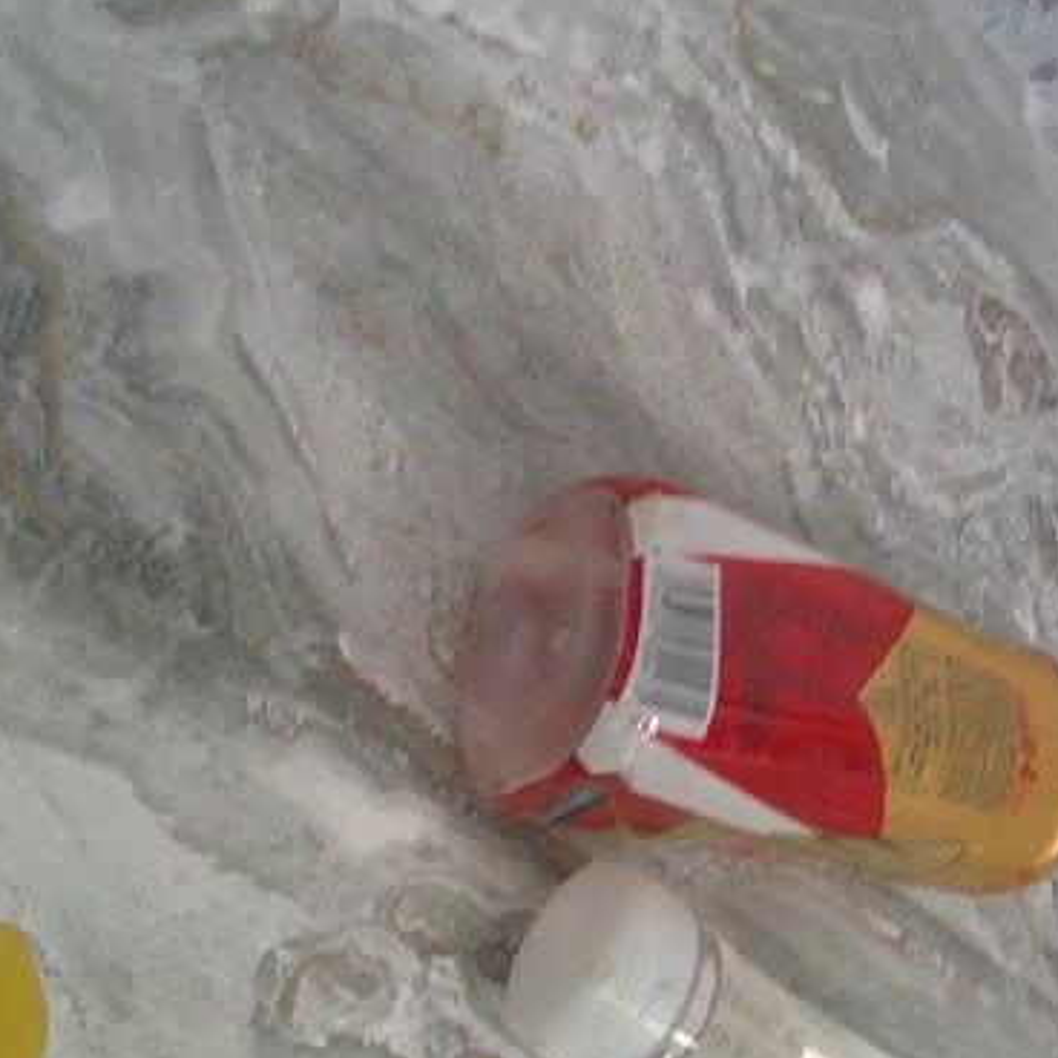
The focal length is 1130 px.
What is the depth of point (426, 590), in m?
0.253
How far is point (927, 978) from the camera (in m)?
0.301
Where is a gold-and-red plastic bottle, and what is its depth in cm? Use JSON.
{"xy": [674, 671], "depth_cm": 20.0}
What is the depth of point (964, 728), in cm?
23.7
